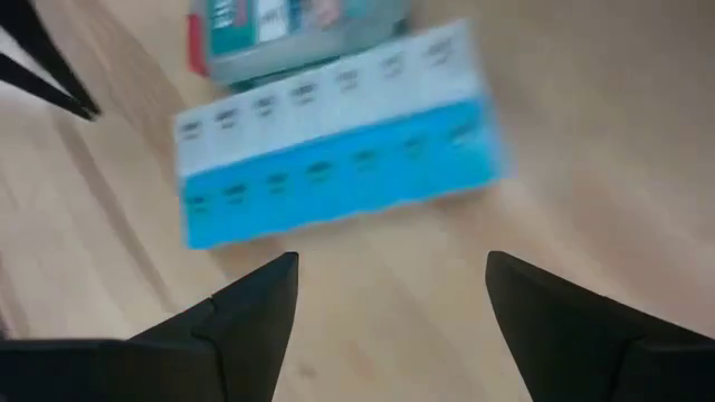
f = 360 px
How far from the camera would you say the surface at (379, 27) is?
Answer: Approximately 19.6 centimetres.
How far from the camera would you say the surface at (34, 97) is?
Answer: Approximately 30.9 centimetres.
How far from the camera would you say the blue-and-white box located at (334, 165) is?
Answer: Approximately 19.7 centimetres.
